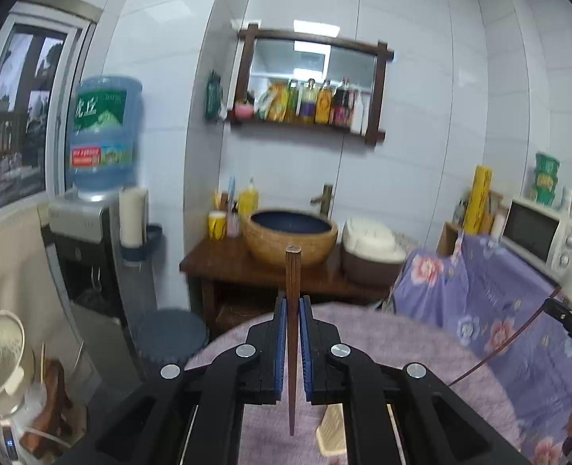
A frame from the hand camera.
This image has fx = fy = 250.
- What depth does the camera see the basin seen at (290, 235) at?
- 827 mm.
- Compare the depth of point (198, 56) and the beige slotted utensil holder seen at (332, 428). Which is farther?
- Point (198, 56).
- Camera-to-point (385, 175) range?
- 1153 mm.
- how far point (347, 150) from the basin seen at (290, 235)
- 587 mm.
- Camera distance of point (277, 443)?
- 291 mm.
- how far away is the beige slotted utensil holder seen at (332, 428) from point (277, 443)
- 118 mm.
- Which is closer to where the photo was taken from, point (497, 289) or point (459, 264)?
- Point (497, 289).
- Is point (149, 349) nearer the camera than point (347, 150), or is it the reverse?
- Point (149, 349).
